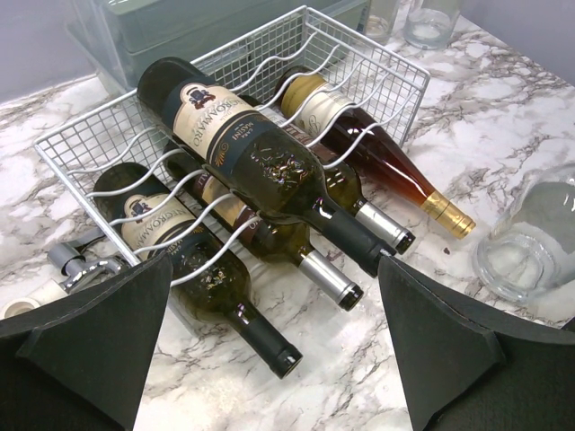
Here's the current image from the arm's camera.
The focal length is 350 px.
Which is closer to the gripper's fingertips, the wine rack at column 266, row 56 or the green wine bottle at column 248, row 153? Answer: The green wine bottle.
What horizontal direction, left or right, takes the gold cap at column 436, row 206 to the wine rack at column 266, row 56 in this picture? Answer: Left.
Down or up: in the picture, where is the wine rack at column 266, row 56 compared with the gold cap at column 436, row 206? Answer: Up.
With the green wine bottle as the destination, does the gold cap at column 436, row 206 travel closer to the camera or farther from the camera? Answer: Closer.
